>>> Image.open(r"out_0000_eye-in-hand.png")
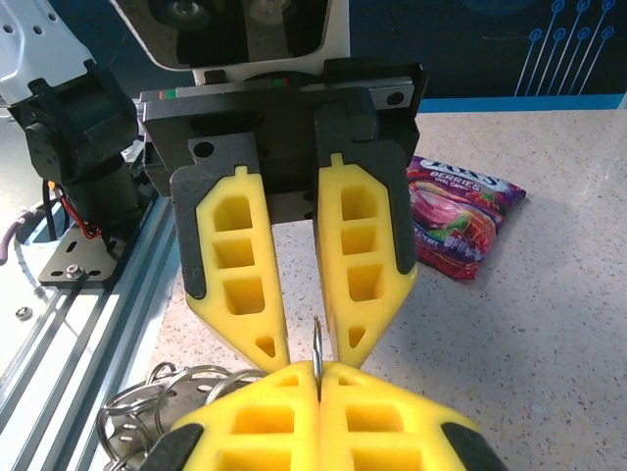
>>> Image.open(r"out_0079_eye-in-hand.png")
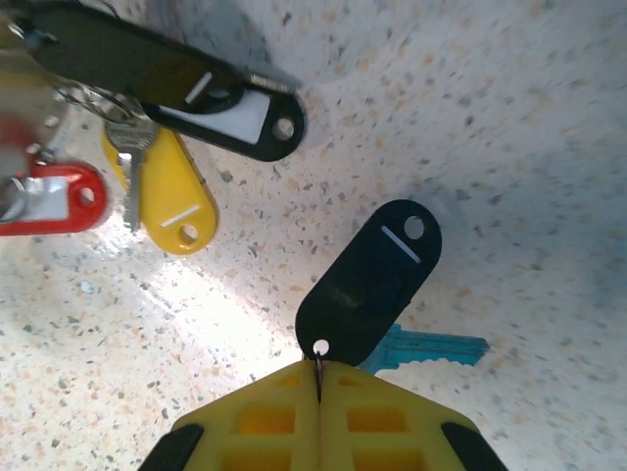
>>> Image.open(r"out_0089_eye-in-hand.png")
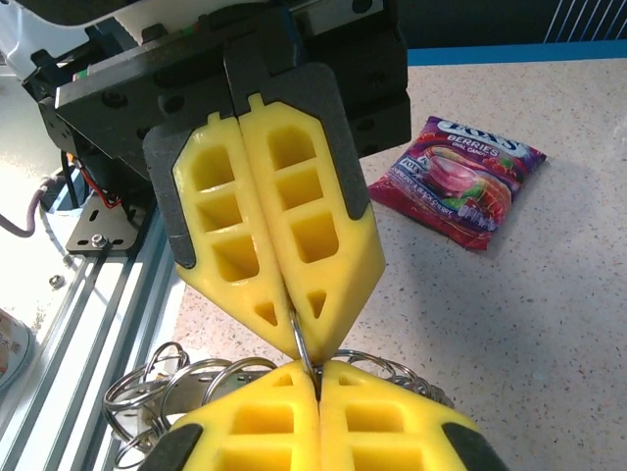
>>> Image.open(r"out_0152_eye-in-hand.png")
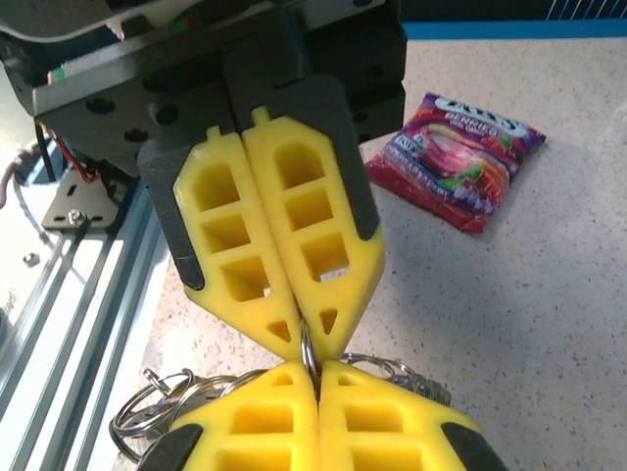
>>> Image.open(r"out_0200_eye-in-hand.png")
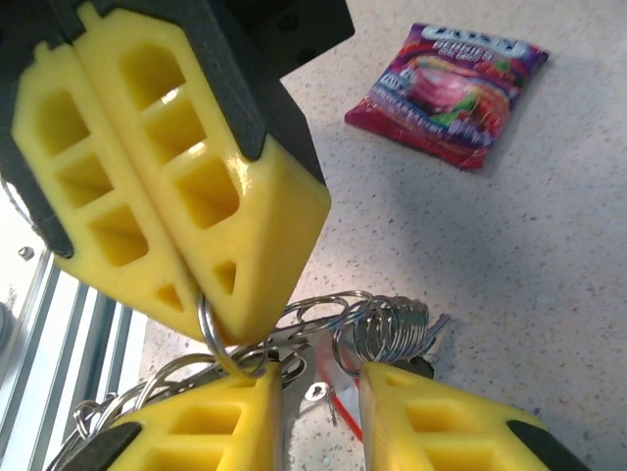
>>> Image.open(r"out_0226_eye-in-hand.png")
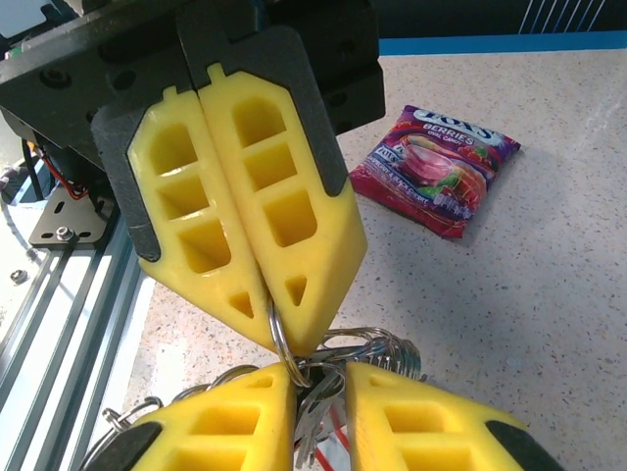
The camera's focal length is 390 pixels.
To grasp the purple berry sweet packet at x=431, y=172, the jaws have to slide right.
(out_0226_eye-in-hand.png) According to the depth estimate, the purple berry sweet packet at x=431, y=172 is 37.0 cm from the camera.
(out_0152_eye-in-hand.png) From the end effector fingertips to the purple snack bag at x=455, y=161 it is 31.0 cm.
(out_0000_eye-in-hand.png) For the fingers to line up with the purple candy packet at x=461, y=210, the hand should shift 13.9 cm to the right.
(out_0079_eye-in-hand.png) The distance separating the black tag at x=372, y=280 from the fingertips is 2.8 cm.
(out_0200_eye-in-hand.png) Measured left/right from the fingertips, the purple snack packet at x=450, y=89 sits 11.4 cm to the right.
